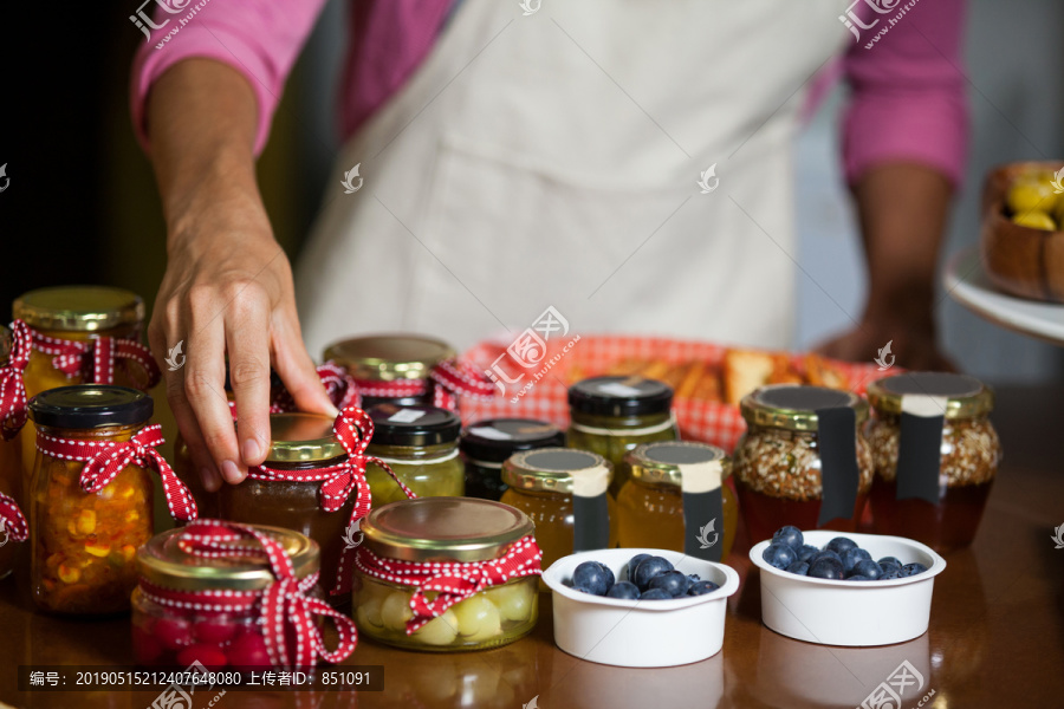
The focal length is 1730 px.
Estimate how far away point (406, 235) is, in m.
1.415
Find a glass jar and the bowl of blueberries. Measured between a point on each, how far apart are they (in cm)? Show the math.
Glass jar: at (82, 516), depth ≈ 84.8 cm
Bowl of blueberries: at (640, 606), depth ≈ 81.5 cm
Offset in the image plane ≈ 27.5 cm
Depth offset = 84.8 - 81.5 = 3.3 cm
Distance = sqrt(offset in the image plane^2 + depth offset^2) = sqrt(27.5^2 + 3.3^2) = 27.7 cm
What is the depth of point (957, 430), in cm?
98.0
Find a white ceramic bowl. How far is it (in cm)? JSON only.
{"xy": [851, 597], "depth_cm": 84.5}
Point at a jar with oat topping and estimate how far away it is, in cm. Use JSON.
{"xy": [932, 455], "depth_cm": 97.2}
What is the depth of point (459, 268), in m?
1.432
